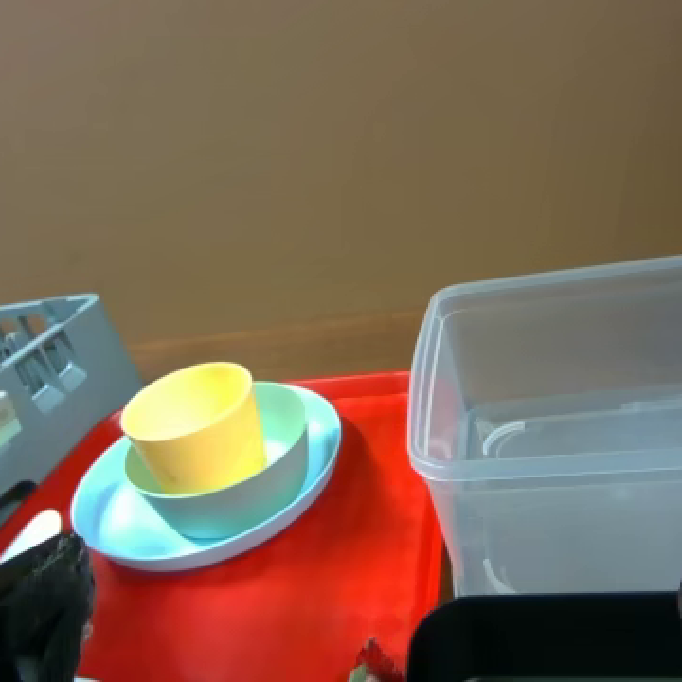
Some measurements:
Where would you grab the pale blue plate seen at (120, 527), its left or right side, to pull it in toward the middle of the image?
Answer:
right
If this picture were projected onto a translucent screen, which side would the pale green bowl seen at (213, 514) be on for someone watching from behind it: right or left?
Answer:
right
